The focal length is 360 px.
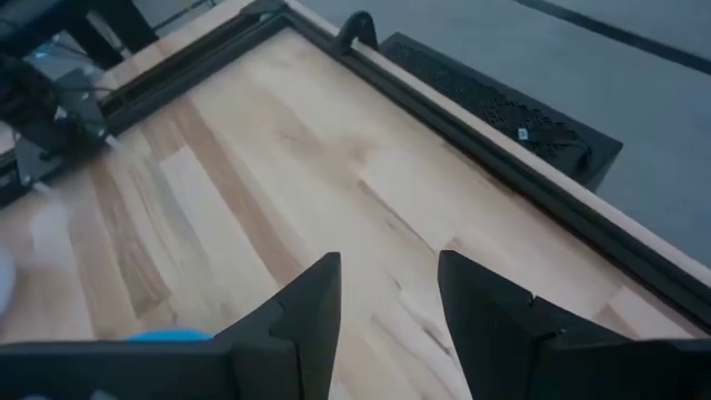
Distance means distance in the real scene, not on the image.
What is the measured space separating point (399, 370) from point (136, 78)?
55.5cm

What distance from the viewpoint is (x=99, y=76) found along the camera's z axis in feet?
1.963

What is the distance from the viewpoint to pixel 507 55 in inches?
63.91

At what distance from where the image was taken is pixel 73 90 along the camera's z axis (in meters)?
0.539

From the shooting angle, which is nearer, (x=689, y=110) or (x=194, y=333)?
(x=194, y=333)

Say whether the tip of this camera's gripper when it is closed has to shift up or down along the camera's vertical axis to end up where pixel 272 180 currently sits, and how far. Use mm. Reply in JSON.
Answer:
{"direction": "up", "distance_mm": 44}

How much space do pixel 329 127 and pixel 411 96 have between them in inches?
4.04

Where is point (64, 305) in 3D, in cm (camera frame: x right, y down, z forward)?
(-31.0, 10.8, 37.9)

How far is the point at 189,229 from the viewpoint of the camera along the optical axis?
397 mm

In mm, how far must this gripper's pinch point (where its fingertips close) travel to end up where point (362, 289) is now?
219

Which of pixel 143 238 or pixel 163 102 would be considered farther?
pixel 163 102

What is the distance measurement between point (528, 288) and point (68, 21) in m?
0.947

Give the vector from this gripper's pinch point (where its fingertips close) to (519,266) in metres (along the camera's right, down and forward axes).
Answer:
(0.126, 0.035, 0.193)

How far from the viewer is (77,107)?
1.633 feet

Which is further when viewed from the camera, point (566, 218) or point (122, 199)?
point (122, 199)

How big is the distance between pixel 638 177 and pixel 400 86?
1173mm

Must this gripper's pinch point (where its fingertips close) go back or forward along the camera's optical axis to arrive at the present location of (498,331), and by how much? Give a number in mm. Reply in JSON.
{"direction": "back", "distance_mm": 39}

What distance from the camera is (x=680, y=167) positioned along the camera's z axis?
3.874ft

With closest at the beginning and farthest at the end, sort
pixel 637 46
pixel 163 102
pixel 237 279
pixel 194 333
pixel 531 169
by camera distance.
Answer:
pixel 194 333 → pixel 531 169 → pixel 237 279 → pixel 163 102 → pixel 637 46

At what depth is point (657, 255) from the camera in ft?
0.892

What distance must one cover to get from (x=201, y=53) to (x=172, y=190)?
243 millimetres

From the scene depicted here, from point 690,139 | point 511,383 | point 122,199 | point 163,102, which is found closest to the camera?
point 511,383

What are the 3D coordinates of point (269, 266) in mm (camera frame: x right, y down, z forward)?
(-86, 62, 352)

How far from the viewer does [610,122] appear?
1326 mm

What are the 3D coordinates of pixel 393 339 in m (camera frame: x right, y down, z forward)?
(0.030, 0.111, 0.293)

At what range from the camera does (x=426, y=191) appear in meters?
0.358

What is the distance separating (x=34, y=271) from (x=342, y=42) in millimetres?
460
